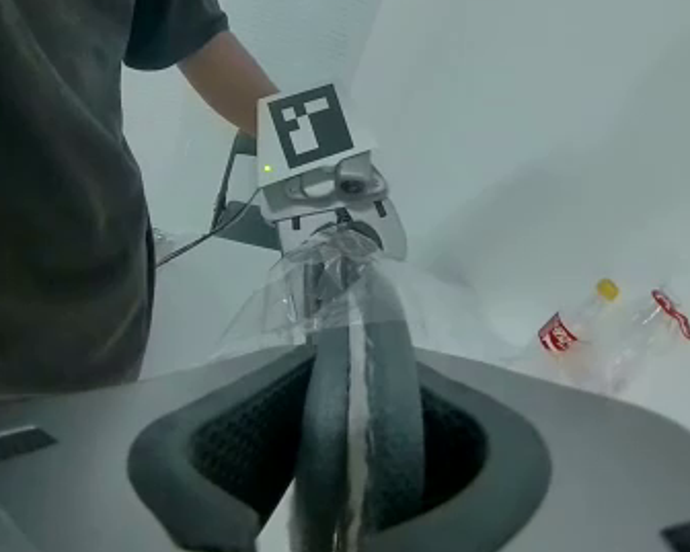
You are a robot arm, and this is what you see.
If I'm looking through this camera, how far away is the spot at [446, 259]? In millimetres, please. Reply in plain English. The distance between the lens and the spot at [446, 259] is 733 millimetres.
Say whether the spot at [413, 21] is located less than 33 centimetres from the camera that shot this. No
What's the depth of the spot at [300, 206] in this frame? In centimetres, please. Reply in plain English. The depth of the spot at [300, 206] is 23.3 centimetres.
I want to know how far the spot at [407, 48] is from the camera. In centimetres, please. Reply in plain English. Along the camera's viewing axis, the spot at [407, 48] is 84.4 centimetres out.
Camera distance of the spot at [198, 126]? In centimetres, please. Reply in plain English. Relative to the camera, the spot at [198, 126] sits at a depth of 113.5 centimetres.
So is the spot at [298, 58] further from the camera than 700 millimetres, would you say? Yes
